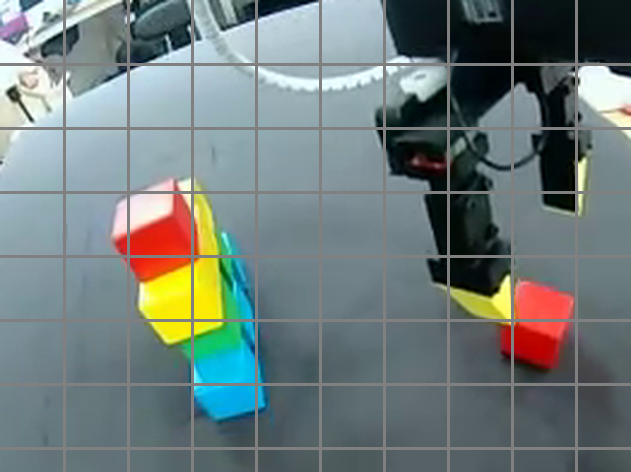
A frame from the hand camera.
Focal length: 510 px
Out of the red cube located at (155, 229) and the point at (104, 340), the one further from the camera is the point at (104, 340).
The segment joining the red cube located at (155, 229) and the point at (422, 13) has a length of 13.6 centimeters.
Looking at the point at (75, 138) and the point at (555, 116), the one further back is the point at (75, 138).
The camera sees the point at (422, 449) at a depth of 22.6 centimeters.
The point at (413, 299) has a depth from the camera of 29.6 centimeters.
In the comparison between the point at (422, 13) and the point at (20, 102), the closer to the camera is the point at (422, 13).
